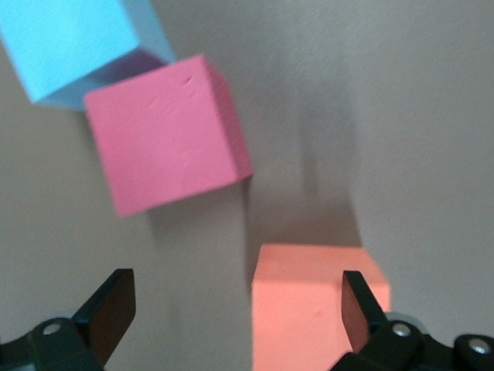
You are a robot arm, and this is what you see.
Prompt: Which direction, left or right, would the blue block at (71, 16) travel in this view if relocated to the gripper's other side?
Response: Right.

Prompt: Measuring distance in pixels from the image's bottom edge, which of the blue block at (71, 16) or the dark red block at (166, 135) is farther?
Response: The blue block.

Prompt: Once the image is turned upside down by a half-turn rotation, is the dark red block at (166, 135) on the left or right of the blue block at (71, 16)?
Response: Left.

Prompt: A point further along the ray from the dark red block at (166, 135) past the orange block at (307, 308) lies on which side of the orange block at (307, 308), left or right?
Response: Right.

